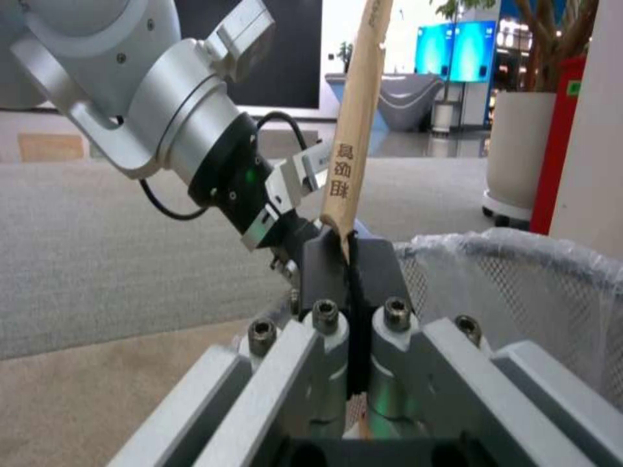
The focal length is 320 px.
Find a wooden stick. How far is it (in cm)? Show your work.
Position in the image: (347, 166)
Opposite edges: (336, 125), (370, 131)
Size in the image = sqrt((370 - 336)**2 + (131 - 125)**2) = 35 px
Real size ~ 1.4 cm
Depth = focal length * real size / size in the image = 320 * 1.4 / 35 = 12.8 cm
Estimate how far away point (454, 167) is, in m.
3.119
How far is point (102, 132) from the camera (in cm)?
21.2
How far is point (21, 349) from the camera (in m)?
0.713
